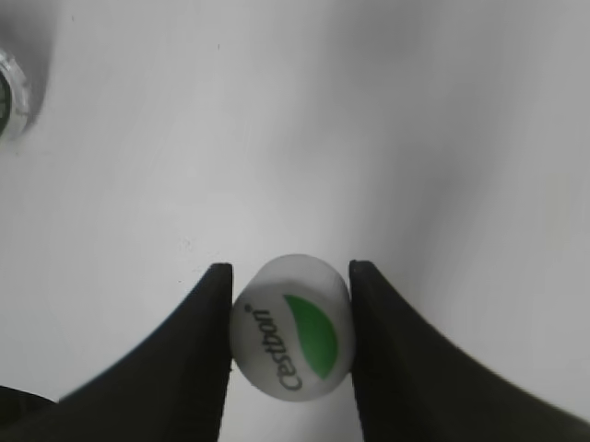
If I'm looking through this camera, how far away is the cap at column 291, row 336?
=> 10cm.
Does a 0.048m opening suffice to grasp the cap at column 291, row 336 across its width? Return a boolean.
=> True
